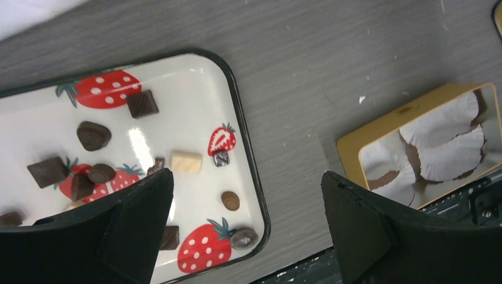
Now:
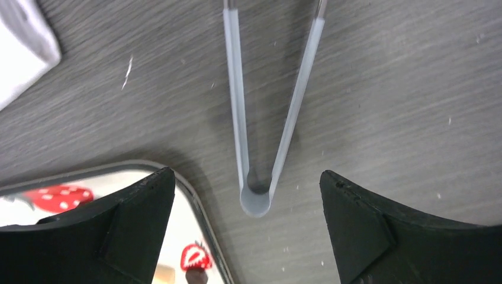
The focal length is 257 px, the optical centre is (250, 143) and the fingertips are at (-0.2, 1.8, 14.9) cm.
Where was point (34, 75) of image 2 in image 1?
out of view
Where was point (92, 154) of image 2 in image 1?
[147, 51]
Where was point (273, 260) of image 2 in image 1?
[277, 137]
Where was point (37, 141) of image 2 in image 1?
[97, 39]
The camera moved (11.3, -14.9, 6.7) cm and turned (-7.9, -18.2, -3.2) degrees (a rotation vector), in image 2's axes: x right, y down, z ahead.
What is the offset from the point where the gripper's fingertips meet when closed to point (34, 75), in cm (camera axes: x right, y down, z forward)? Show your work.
Same point in image 1: out of view, so can't triangulate
Estimated depth ≈ 16.8 cm
Right of the camera ≈ -14.4 cm
Down from the camera ≈ -4.5 cm
From the fingertips = (right, down, depth) - fingertips = (-14.4, -4.5, 16.8) - (-0.2, 1.8, 14.9) = (-14.2, -6.3, 1.9) cm
Would closing now pinch that exact spot? no
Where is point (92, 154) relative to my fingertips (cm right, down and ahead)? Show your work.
Same point in image 1: (147, 51)
Lens distortion: small
Corrected for the turn = (147, 51) rotated by (7.9, 18.2, 3.2) degrees = (236, 13)
Parallax in x = 236 - 92 = 144 px
Pixels from centre = 236 - 250 = -14 px
Depth = (focal length × move right - pixels from centre × move ahead) / parallax = (257 × 11.3 - (-14) × 6.7) / 144 = (2904.1 - (-93.8)) / 144 = 2997.9 / 144 = 20.8 cm
Right of the camera ≈ -13.0 cm
Down from the camera ≈ 0.9 cm
From the fingertips = (right, down, depth) - fingertips = (-13.0, 0.9, 20.8) - (-0.2, 1.8, 14.9) = (-12.8, -0.9, 5.9) cm
Would closing now pinch that exact spot? no
